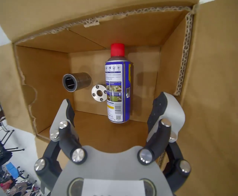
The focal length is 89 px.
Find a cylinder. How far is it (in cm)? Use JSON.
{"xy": [76, 82], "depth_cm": 23.1}
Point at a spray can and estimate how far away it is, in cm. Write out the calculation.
Position in the image: (118, 87)
Edge pixels: (105, 83), (130, 83)
Span in pixels = 130 − 105 = 25 px
Actual span ≈ 6.2 cm
Distance = focal length × actual span / span in pixels = 89 × 6.2 / 25 = 22.1 cm
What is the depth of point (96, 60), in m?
0.267
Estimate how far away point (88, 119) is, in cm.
30.8
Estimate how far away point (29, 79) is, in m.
0.196
